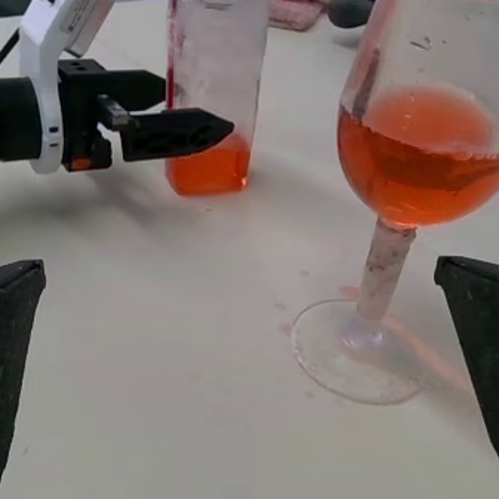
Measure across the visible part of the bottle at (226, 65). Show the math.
Physical span ≈ 5.6 cm
Endpoints: (169, 64), (261, 66)
Apparent span = √((261 − 169)² + (66 − 64)²) = 92 px
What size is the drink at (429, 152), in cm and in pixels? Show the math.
Physical span ≈ 5.4 cm
Endpoints: (348, 180), (494, 131)
Apparent span = √((494 − 348)² + (180 − 131)²) = 154 px
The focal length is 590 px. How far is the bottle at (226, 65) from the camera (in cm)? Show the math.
Depth = focal length × physical span / apparent span = 590 × 5.6 / 92 = 35.9 cm
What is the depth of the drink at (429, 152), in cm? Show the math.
Depth = focal length × physical span / apparent span = 590 × 5.4 / 154 = 20.7 cm
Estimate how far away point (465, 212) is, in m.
0.22
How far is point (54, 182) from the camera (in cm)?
39.6
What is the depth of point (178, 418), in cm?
24.5
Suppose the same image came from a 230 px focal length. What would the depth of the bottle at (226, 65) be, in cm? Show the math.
Depth = focal length × physical span / apparent span = 230 × 5.6 / 92 = 14.0 cm
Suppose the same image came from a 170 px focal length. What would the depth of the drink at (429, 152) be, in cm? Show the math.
Depth = focal length × physical span / apparent span = 170 × 5.4 / 154 = 6.0 cm
